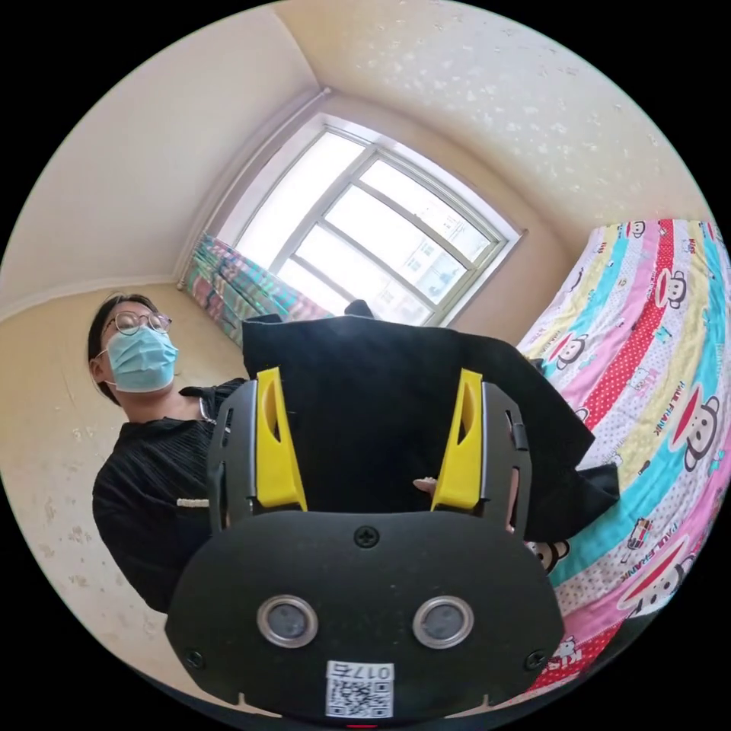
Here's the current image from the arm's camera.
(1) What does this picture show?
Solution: A fisheye view of a gripper with yellow-edged fingers in front of a piece of black fabric, with a masked person in glasses on the left and colorful monkey-print bedding on the right.
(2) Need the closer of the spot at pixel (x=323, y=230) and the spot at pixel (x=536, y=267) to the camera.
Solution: the spot at pixel (x=536, y=267)
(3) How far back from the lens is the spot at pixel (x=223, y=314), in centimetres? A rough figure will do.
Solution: ~208 cm
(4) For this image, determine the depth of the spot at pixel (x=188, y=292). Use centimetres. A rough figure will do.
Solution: ~205 cm
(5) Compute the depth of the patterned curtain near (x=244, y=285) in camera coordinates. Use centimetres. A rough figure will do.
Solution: ~188 cm
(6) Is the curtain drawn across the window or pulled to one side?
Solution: Pulled to one side
